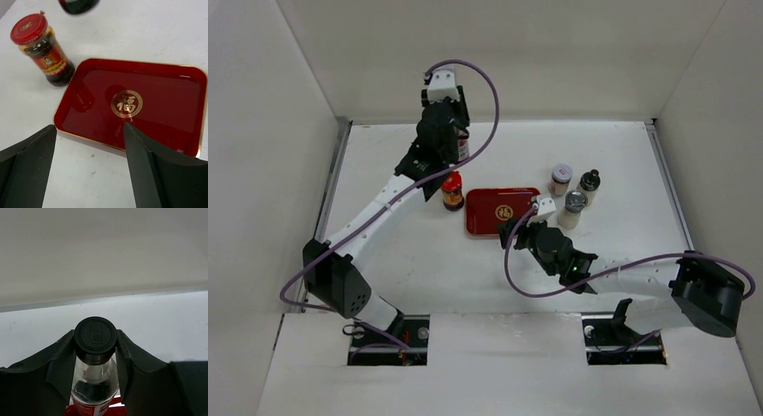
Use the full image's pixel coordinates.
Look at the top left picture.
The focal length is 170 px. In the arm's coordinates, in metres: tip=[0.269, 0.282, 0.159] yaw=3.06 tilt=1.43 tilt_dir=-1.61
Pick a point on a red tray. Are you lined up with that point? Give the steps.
Red tray: pixel (163, 110)
Where the gripper would land, going straight down: (119, 163)
Offset right in the picture ≈ 0.080 m
Offset up in the picture ≈ 0.076 m
Picture right, in the arm's axes = (cos(yaw), sin(yaw)) = (cos(3.06), sin(3.06)) = (-0.997, 0.082)
Picture up, in the arm's axes = (-sin(yaw), cos(yaw)) = (-0.082, -0.997)
Move = offset right * picture right + offset up * picture up = 0.080 * (-0.997, 0.082) + 0.076 * (-0.082, -0.997) = (-0.086, -0.069) m
Target = tip + move = (0.269, 0.282) + (-0.086, -0.069) = (0.183, 0.213) m
Length of the move = sqrt((-0.086)^2 + (-0.069)^2) = 0.110 m
Lined up (within 0.02 m)? 0.110 >= 0.02, so no
